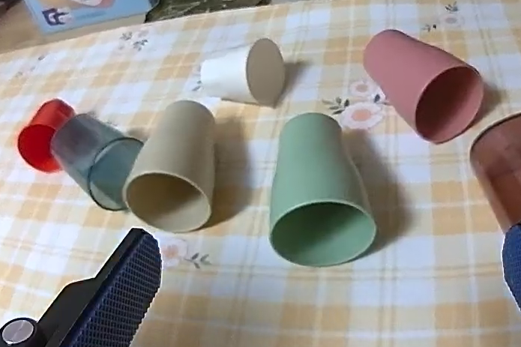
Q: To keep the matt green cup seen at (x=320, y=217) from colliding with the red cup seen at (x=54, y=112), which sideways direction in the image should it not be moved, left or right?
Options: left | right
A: left
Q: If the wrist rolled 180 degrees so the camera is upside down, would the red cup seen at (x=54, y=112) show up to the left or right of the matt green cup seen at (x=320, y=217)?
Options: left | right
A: right
